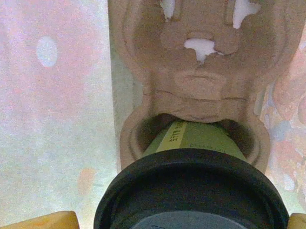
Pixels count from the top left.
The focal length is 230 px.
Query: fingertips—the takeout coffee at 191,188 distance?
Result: 19 millimeters
